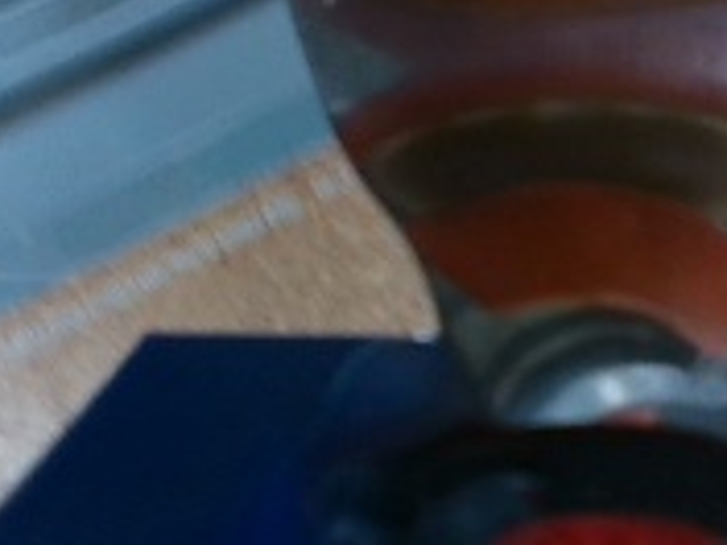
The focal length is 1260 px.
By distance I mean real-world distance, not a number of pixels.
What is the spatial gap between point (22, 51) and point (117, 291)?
89 millimetres

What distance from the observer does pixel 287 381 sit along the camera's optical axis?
8.7cm

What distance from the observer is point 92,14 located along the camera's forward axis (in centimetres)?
17.5

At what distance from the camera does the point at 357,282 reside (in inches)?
10.11

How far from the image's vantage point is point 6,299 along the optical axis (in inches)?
7.55

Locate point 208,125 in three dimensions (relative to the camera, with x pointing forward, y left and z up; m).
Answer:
(0.189, 0.023, 0.022)

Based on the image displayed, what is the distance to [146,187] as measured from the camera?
7.47 inches

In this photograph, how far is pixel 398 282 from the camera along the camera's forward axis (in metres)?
0.257

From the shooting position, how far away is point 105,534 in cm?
7.3

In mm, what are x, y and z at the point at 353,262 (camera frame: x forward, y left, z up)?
(257, 2, 2)

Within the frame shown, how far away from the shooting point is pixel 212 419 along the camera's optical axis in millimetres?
84

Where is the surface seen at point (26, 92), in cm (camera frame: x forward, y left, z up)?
(18.1, 4.7, 2.5)

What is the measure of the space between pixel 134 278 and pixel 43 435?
0.116 ft

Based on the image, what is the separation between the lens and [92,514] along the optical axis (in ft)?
0.247
